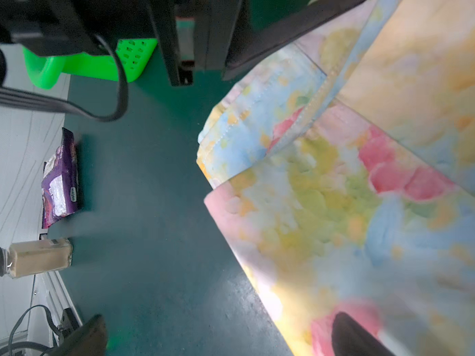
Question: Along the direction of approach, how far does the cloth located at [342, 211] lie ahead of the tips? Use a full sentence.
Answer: In the gripper's forward direction, the gap from the tips to the cloth located at [342, 211] measures 4.8 centimeters.

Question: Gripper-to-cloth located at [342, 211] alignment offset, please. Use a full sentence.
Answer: The gripper is lined up with the cloth located at [342, 211] once it moves 7.2 centimeters right and 2.7 centimeters up.

